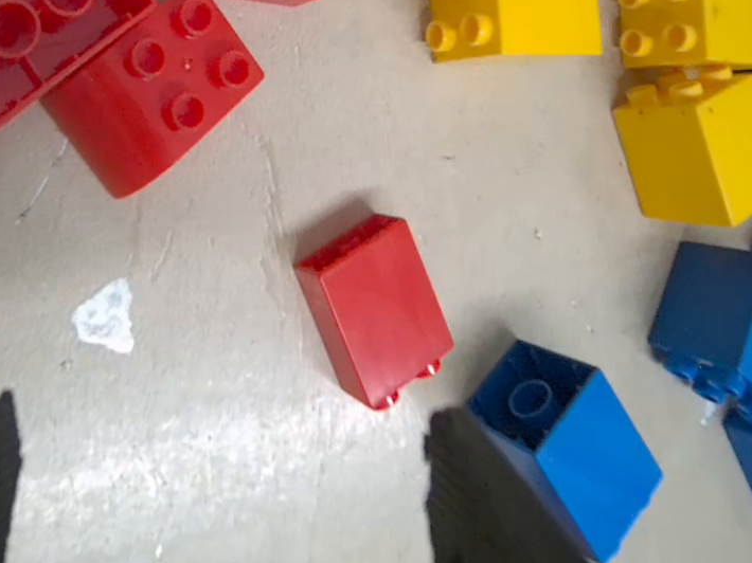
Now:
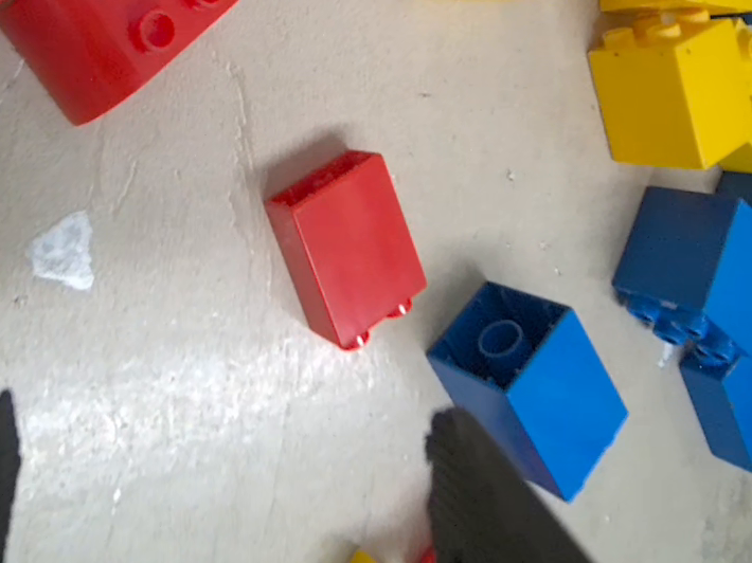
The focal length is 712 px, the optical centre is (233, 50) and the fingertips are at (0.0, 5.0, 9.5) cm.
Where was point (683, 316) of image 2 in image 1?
[720, 375]
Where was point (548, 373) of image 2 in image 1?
[578, 433]
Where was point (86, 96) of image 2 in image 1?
[125, 172]
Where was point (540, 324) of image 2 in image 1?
[569, 384]
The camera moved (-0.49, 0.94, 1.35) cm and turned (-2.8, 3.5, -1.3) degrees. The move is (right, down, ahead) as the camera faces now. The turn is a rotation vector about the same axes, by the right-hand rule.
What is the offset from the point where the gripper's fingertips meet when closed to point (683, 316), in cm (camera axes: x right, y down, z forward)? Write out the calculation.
Same point in image 1: (720, 375)
Lens distortion: small
Corrected for the turn = (720, 375) rotated by (2.8, -3.5, 1.3) degrees = (643, 332)
Disparity in x = 643 - 683 = -40 px
Pixels from centre = 643 - 233 = 410 px
Depth = (focal length * move right - pixels from centre * move ahead) / disparity = (712 * (-0.49) - 410 * 1.35) / (-40) = (-348.88 - 553.5) / (-40) = -902.38 / (-40) = 22.6 cm
Right of the camera ~ 14.4 cm
Down from the camera ~ 8.0 cm
From the fingertips = (right, down, depth) - fingertips = (14.4, 8.0, 22.6) - (0.0, 5.0, 9.5) = (14.4, 3.0, 13.1) cm
Is that point where the fingertips would close? no
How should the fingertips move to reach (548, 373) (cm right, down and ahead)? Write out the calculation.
Same point in image 1: (578, 433)
Lens distortion: small
Corrected for the turn = (578, 433) rotated by (2.8, -3.5, 1.3) degrees = (510, 387)
Disparity in x = 510 - 548 = -38 px
Pixels from centre = 510 - 233 = 277 px
Depth = (focal length * move right - pixels from centre * move ahead) / disparity = (712 * (-0.49) - 277 * 1.35) / (-38) = (-348.88 - 373.95) / (-38) = -722.83 / (-38) = 19.0 cm
Right of the camera ~ 8.4 cm
Down from the camera ~ 8.1 cm
From the fingertips = (right, down, depth) - fingertips = (8.4, 8.1, 19.0) - (0.0, 5.0, 9.5) = (8.4, 3.1, 9.5) cm
Is that point where the fingertips would close? no
